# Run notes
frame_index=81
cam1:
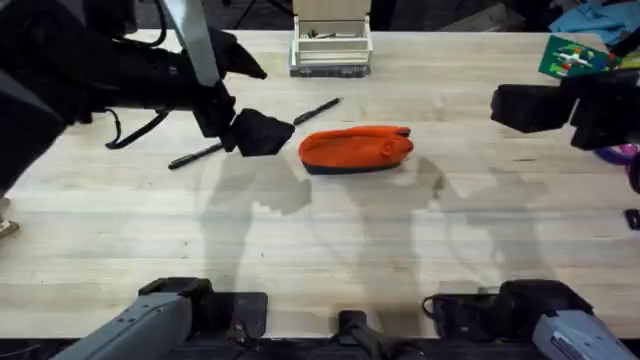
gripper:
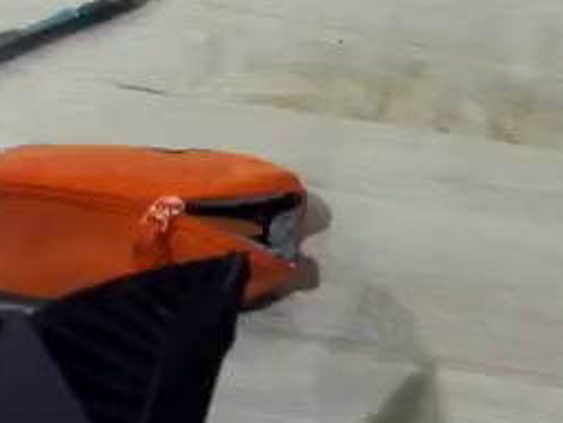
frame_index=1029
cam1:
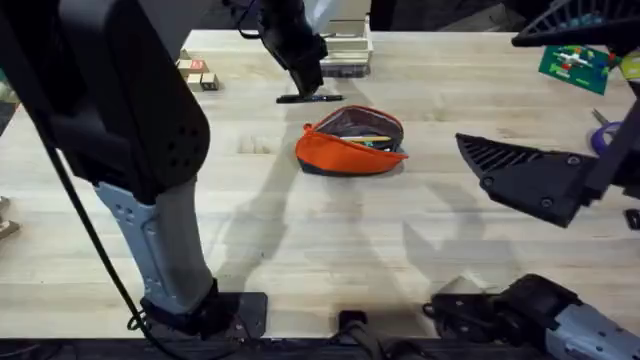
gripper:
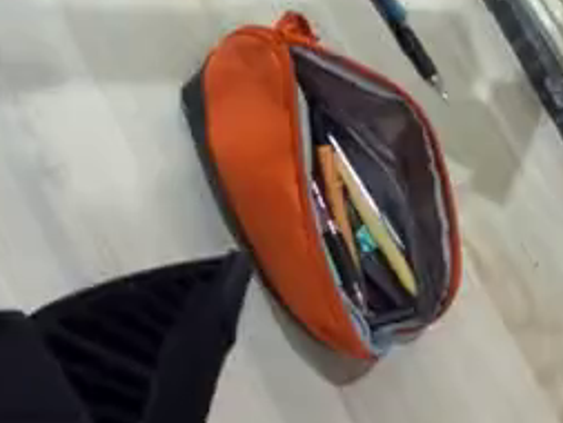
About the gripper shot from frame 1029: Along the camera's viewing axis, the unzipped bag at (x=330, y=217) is 524 millimeters out.
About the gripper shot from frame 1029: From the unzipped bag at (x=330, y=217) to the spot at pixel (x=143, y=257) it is 117 millimeters.
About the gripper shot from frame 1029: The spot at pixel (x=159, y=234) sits 529 millimeters from the camera.
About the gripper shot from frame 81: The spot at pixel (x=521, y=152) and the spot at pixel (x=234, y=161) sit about 166 millimeters from each other.
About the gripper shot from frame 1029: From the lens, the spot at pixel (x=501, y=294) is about 579 millimeters away.
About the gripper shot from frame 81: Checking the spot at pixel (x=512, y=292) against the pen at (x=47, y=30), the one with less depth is the spot at pixel (x=512, y=292).
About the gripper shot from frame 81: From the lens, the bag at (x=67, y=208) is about 408 millimeters away.
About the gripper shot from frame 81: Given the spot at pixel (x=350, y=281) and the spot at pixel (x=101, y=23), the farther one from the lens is the spot at pixel (x=101, y=23).
